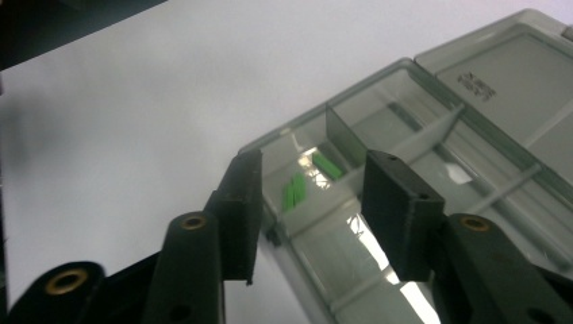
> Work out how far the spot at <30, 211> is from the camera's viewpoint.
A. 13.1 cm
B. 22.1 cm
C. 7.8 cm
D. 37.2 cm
B. 22.1 cm
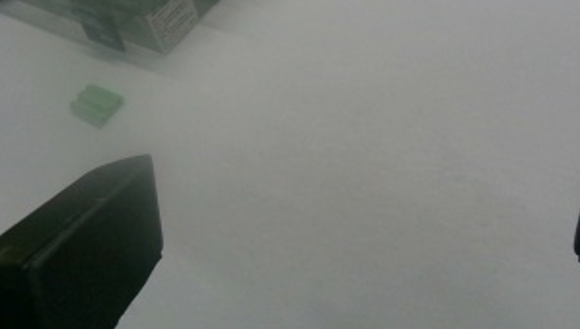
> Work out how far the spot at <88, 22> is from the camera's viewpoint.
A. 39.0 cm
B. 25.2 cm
B. 25.2 cm
